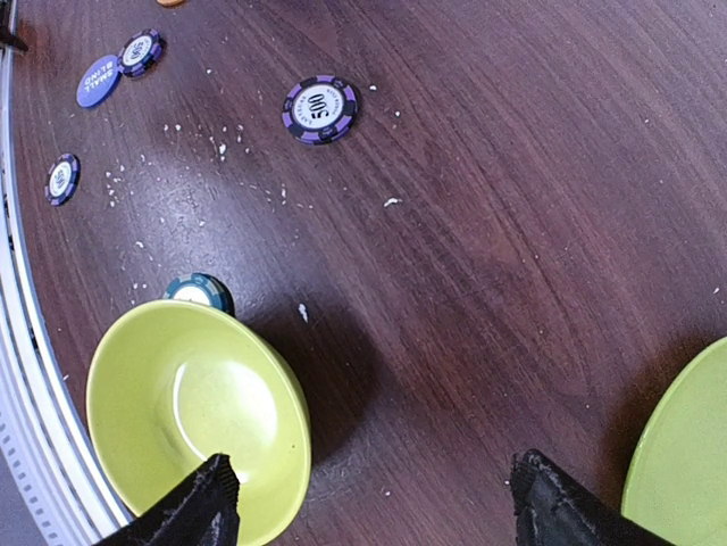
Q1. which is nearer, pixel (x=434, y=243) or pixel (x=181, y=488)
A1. Pixel (x=181, y=488).

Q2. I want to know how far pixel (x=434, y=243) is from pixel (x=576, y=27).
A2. About 6.7 inches.

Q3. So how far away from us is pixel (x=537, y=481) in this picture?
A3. About 3.0 inches.

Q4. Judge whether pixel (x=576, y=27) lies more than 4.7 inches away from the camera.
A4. Yep.

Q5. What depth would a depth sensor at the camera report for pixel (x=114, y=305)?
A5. About 7.9 inches.

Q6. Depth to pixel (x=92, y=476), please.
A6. About 7.5 inches.

